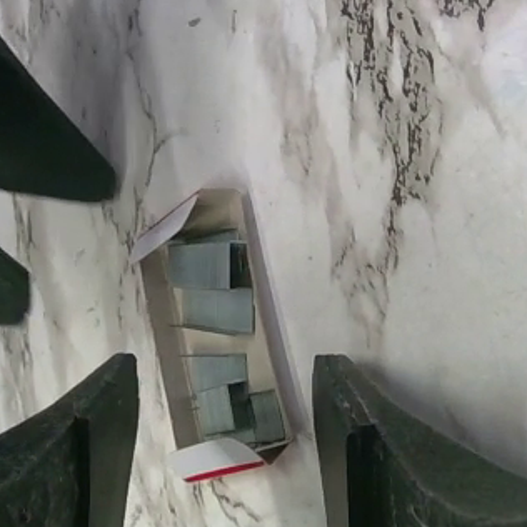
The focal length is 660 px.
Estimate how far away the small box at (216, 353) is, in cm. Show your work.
True size ≈ 7.5 cm
Edge pixels: (188, 198), (238, 470)
Size in pixels = √((238 − 188)² + (470 − 198)²) = 277 px
Distance = focal length × true size / size in pixels = 660 × 7.5 / 277 = 17.9 cm
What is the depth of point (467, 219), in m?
0.127
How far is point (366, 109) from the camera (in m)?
0.146
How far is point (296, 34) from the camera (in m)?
0.162
